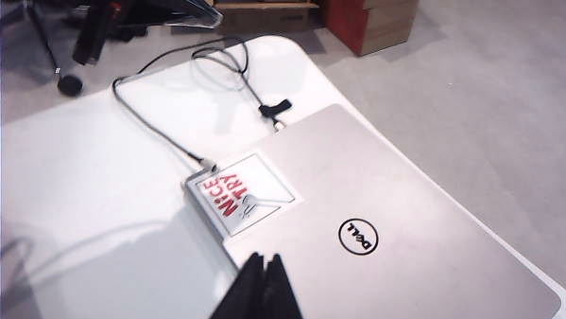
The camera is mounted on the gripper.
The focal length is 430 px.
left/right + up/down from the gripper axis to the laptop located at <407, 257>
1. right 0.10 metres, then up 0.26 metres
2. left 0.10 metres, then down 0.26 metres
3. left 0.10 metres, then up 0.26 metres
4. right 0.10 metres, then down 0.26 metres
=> 4. right 0.10 metres, then down 0.26 metres
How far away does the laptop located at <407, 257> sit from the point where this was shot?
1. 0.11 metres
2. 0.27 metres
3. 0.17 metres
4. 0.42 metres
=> 4. 0.42 metres
